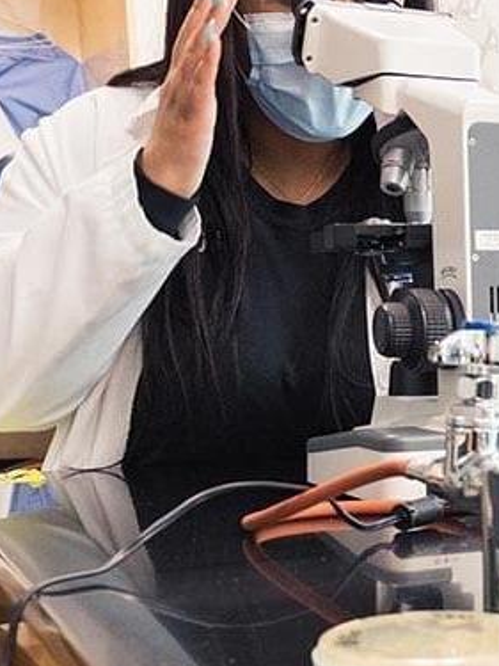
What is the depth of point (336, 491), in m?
0.653
